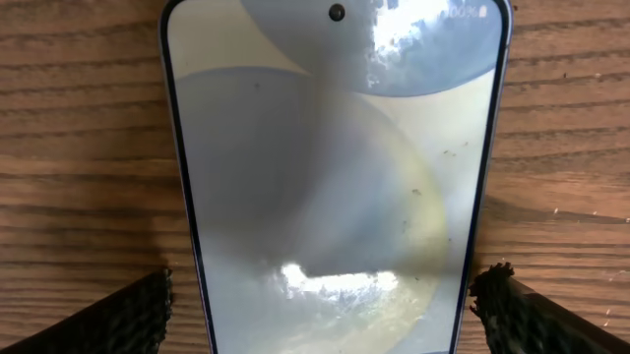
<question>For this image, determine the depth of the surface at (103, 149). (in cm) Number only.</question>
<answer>8.2</answer>
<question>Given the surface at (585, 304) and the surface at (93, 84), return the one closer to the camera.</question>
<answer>surface at (93, 84)</answer>
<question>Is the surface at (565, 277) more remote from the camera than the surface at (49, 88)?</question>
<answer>yes</answer>
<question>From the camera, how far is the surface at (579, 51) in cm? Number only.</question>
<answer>8.0</answer>
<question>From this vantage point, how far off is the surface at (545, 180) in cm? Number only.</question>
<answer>9.1</answer>
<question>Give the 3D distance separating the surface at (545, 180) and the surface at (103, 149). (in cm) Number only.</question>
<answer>12.1</answer>
